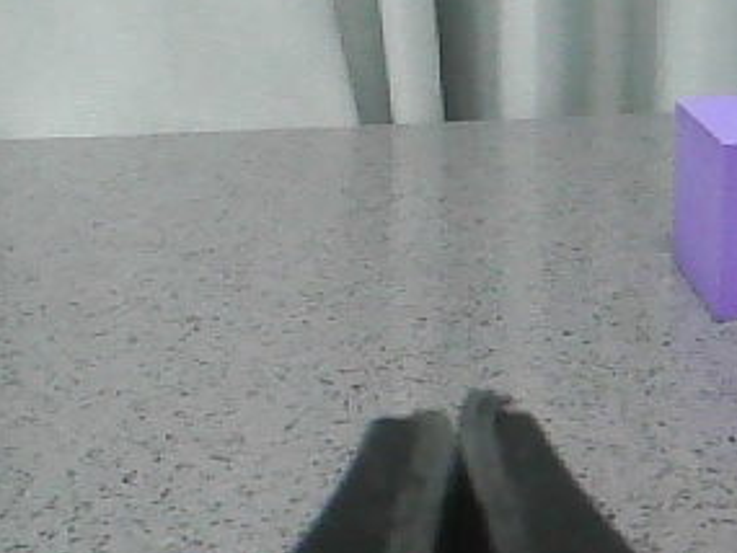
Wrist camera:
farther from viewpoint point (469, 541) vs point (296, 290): point (296, 290)
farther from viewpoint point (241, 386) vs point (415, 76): point (415, 76)
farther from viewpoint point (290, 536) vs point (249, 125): point (249, 125)
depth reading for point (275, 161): 60.5 cm
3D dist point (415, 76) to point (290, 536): 38.1 cm
